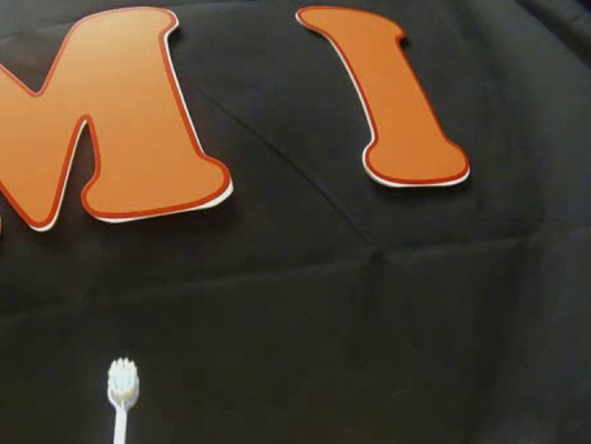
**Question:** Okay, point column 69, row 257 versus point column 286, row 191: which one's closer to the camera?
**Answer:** point column 69, row 257

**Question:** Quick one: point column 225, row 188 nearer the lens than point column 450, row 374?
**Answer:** yes

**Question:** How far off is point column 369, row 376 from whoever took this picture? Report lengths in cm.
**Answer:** about 45.8 cm

